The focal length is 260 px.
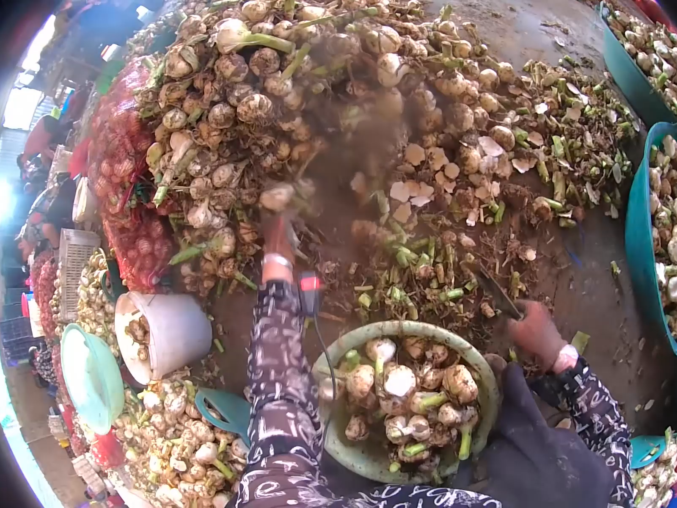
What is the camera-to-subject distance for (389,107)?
386 mm

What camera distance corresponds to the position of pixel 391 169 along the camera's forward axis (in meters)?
0.49

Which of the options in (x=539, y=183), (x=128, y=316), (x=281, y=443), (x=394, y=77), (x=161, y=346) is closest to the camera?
(x=281, y=443)

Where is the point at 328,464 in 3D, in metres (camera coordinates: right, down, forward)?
(-0.030, 0.418, 0.397)

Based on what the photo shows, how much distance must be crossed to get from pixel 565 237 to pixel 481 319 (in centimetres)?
25.9

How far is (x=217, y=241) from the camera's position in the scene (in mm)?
551

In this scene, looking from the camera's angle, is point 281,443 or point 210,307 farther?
point 210,307

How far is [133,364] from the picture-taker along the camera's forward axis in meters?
0.53

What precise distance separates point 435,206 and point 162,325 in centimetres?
66.7

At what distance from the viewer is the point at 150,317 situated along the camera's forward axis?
0.49 metres

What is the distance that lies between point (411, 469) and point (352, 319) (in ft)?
1.15

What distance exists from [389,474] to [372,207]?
56.6 cm

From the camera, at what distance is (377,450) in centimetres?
43.5

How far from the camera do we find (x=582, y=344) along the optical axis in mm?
348

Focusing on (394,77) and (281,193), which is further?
(281,193)

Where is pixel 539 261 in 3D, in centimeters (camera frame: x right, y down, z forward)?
(40.1, 0.8, 41.1)

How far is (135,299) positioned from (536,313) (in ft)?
2.73

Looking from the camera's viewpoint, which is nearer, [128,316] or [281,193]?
[281,193]

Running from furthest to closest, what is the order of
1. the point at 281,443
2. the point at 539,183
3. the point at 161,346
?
the point at 161,346 > the point at 539,183 > the point at 281,443

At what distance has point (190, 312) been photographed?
1.995 feet

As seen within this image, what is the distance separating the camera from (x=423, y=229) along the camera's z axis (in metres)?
0.49

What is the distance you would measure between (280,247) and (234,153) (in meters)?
0.25

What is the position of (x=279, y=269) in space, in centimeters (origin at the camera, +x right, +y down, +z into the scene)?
(-9.8, 2.6, 42.7)
